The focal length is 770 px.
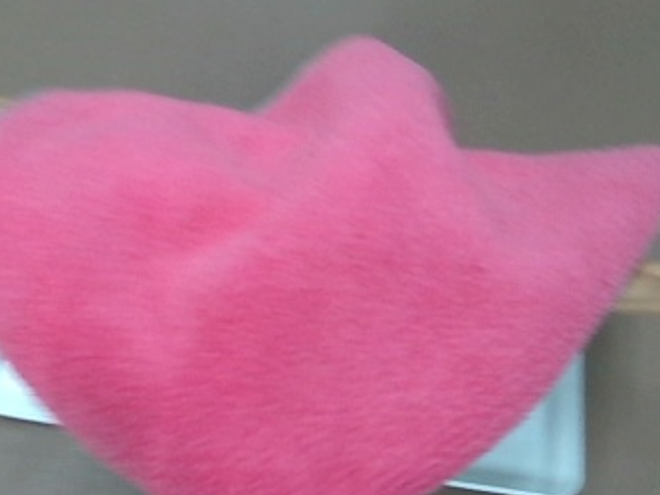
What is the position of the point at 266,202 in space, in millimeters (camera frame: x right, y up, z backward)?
(-13, 9, -159)

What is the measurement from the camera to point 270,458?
0.487ft

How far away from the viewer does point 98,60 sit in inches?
14.22

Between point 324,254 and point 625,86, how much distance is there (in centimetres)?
27.6

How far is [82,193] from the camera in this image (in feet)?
0.52

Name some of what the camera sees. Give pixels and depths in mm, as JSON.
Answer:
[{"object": "towel", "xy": [286, 296], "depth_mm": 152}]

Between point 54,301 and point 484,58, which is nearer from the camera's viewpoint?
point 54,301

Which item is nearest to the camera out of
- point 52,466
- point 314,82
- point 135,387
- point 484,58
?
point 135,387

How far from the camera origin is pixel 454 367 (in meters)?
0.15

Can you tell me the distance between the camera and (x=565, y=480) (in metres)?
0.30

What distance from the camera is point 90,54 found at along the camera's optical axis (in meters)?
0.36

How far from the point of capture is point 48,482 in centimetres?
28.0

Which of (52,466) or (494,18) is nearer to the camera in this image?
(52,466)

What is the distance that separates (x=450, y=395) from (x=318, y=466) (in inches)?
1.15

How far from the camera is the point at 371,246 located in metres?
0.15

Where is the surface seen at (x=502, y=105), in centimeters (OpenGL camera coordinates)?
(7.9, 6.6, -36.9)

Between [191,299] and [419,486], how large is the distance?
0.06m

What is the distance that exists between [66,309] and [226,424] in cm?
4.0
